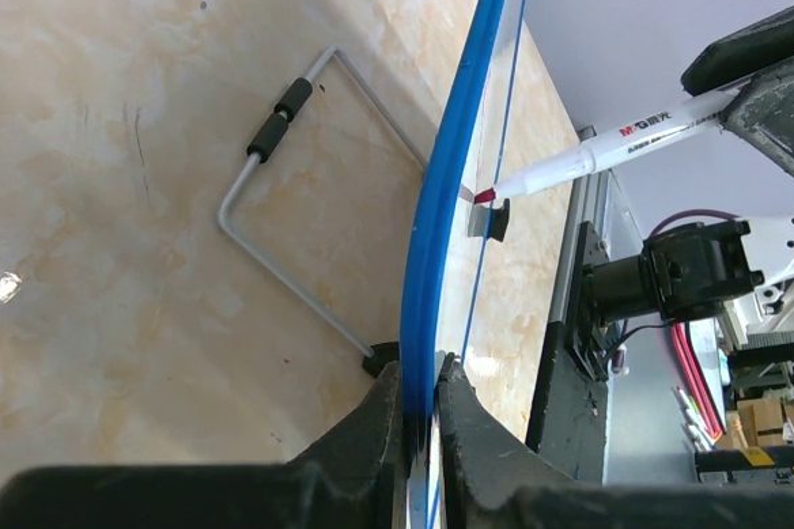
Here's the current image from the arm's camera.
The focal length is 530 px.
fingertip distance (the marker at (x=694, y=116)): 107 millimeters.
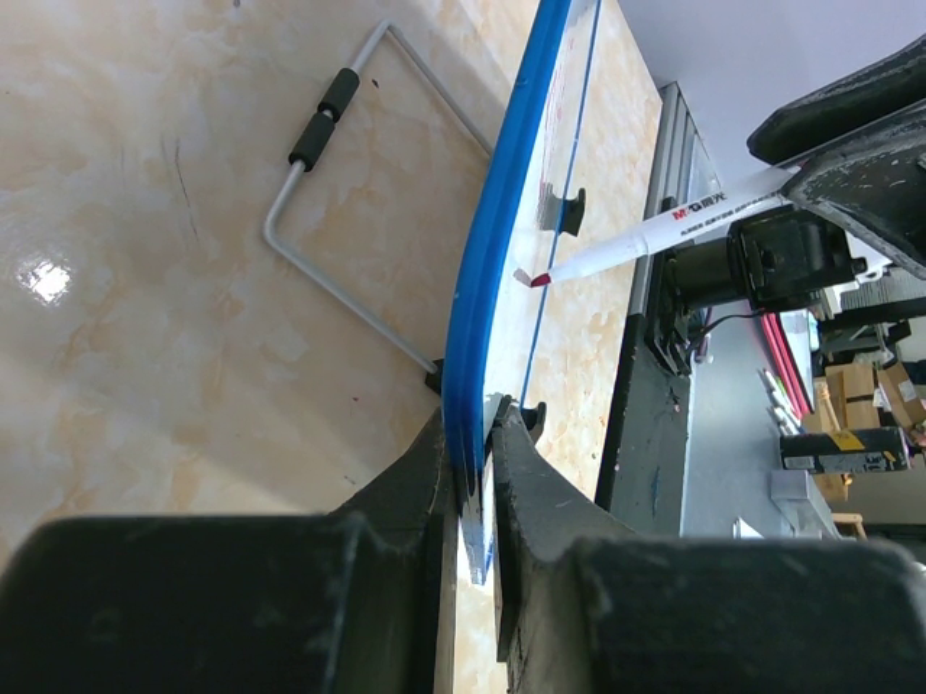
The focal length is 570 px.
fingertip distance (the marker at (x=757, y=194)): 101 millimeters.
